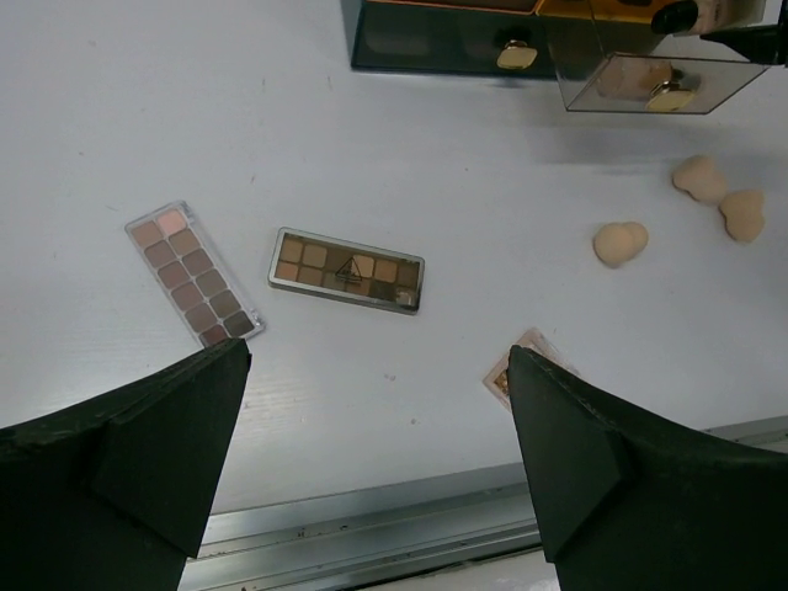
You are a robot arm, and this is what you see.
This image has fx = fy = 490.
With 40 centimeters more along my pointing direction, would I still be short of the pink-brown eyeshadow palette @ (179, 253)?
no
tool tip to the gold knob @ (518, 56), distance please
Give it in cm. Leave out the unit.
44.5
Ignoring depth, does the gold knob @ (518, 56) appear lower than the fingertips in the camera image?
no
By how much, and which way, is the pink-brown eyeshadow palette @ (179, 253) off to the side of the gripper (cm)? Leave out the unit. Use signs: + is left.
16.9
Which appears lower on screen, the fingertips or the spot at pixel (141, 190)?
the fingertips
